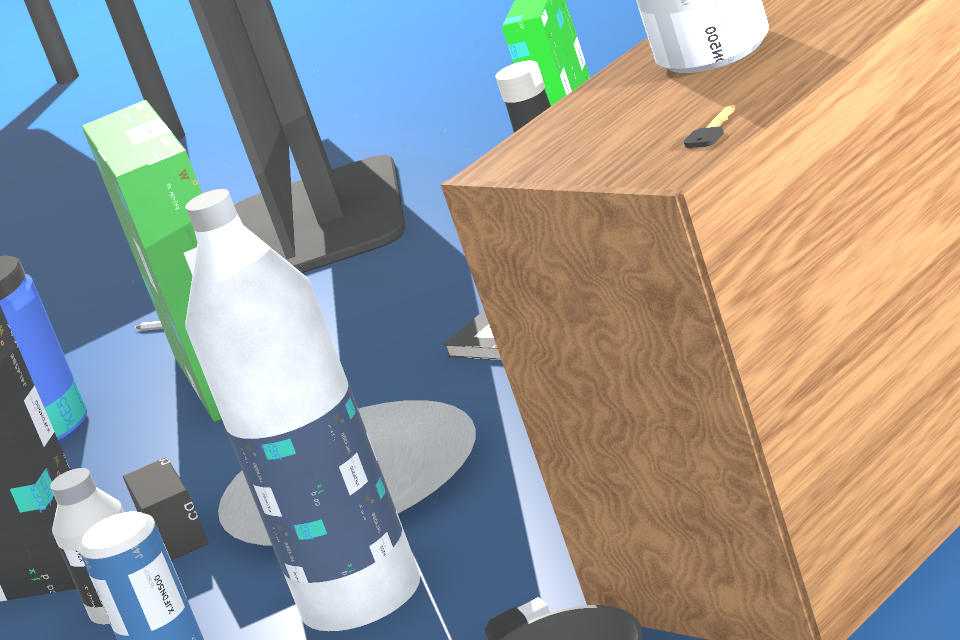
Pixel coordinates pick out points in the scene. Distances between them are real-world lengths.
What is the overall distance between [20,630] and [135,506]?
136mm

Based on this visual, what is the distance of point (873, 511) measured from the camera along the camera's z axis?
167.7 cm

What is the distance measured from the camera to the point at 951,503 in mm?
1735

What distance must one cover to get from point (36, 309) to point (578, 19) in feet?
2.709

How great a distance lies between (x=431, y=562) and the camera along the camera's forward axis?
191.8 cm

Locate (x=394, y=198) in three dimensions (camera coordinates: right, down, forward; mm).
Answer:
(-80, -113, 2552)

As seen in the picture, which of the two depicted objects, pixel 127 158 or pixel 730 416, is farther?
pixel 127 158

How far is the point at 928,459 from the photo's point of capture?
1714mm

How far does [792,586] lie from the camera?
1635 mm

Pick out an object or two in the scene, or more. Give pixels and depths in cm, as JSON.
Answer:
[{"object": "key", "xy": [710, 131], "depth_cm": 159.2}, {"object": "bottle", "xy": [294, 425], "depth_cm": 180.7}]

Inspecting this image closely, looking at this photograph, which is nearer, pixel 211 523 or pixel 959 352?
pixel 959 352

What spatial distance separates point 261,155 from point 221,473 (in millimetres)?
283

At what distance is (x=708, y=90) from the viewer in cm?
166.2

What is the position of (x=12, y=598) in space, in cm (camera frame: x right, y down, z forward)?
(-35.3, 21.1, 207.1)

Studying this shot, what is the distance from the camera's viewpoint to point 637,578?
1731 mm

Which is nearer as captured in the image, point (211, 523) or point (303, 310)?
point (303, 310)

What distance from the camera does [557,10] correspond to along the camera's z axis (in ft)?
7.638
